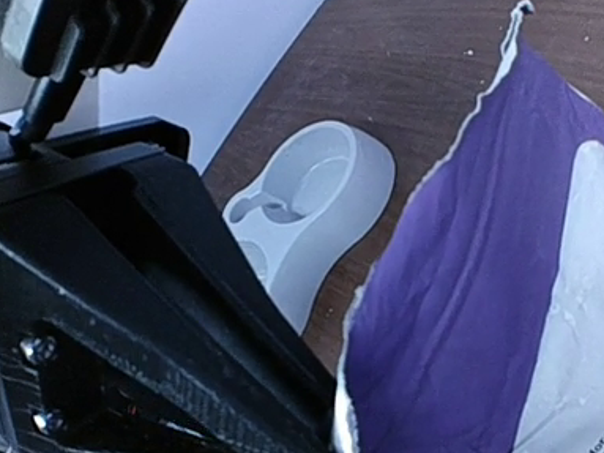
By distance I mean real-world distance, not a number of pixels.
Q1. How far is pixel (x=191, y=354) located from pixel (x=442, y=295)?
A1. About 5.9 centimetres apart.

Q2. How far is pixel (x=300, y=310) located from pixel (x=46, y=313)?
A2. About 45.9 centimetres apart.

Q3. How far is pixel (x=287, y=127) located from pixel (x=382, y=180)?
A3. About 23.4 centimetres apart.

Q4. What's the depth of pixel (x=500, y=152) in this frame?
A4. Estimated at 12.9 centimetres.

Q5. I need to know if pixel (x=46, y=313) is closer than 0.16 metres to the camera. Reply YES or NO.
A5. YES

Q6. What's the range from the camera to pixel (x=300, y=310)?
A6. Around 53.8 centimetres.

